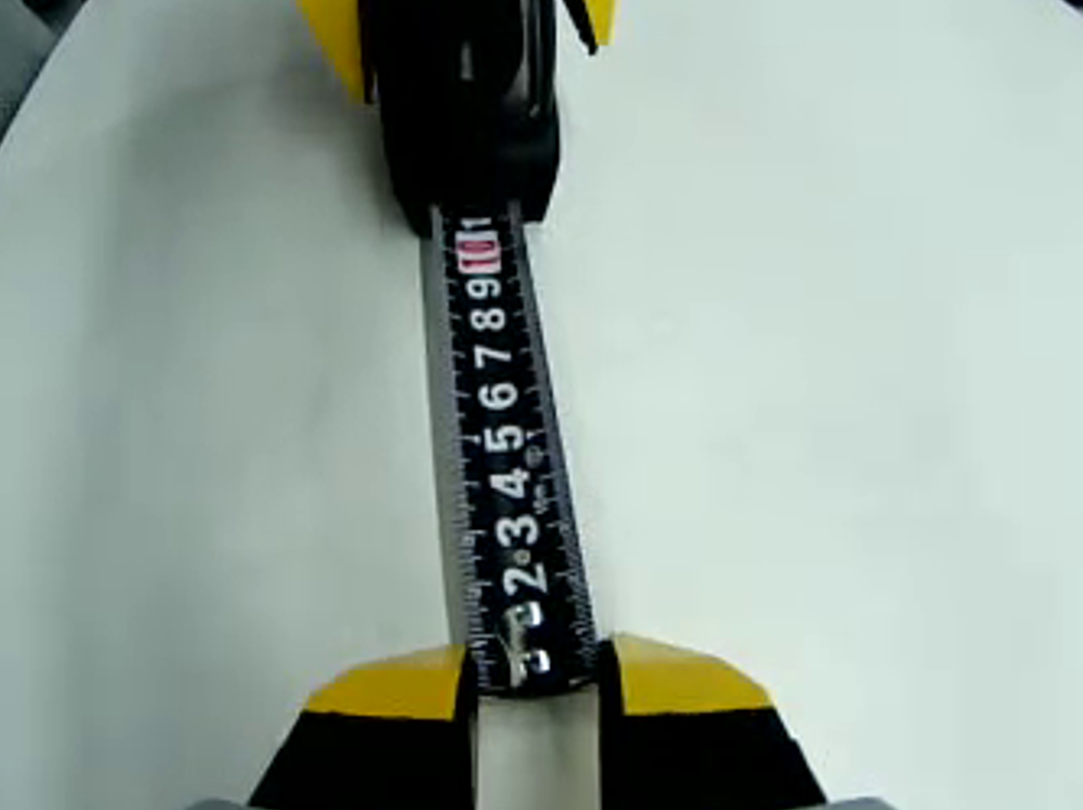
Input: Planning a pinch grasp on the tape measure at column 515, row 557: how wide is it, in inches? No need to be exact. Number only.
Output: 1
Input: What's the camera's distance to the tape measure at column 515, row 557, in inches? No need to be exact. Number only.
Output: 5
